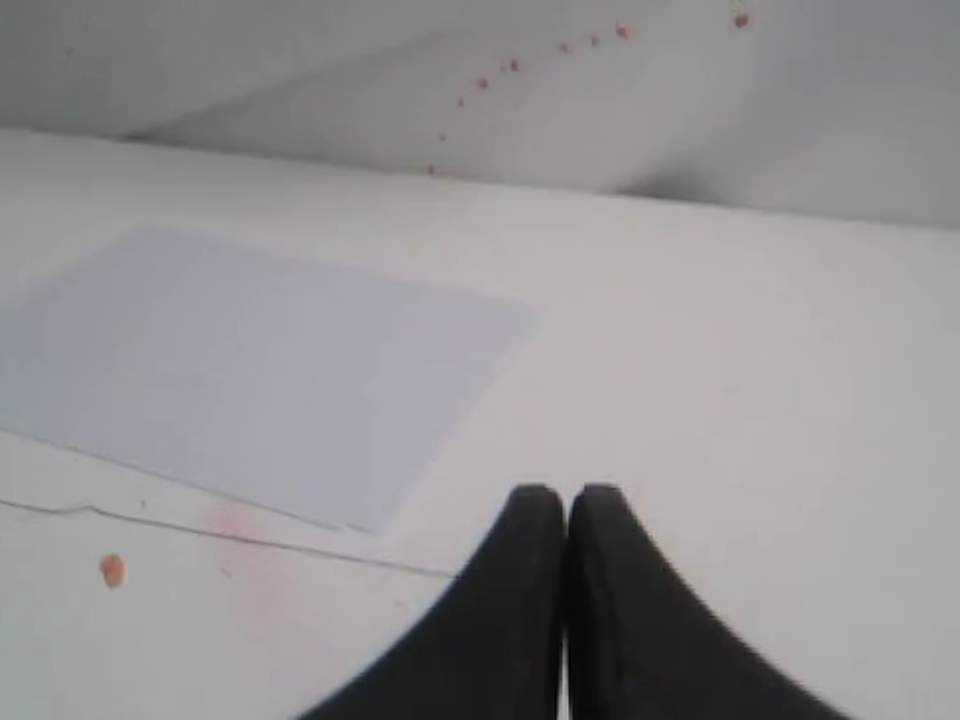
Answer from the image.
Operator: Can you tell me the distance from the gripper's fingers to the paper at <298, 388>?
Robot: The paper at <298, 388> is 425mm away.
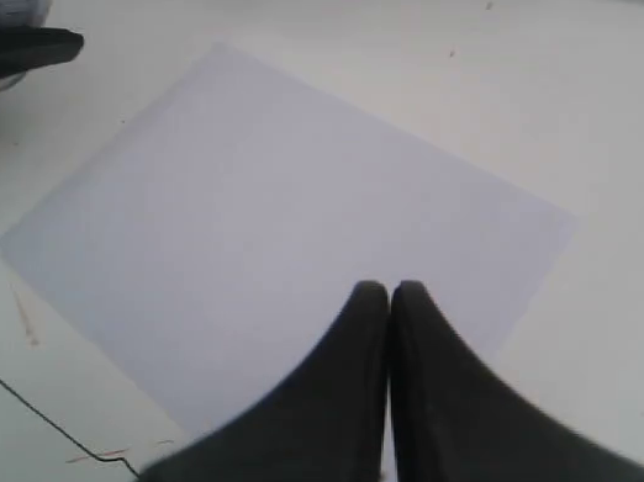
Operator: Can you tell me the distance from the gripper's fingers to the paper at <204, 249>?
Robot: The paper at <204, 249> is 275mm away.
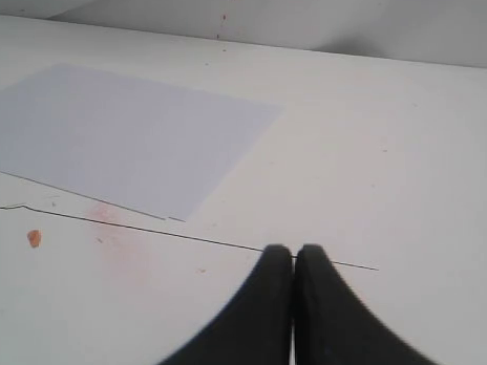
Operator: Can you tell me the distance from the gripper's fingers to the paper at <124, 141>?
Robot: The paper at <124, 141> is 417mm away.
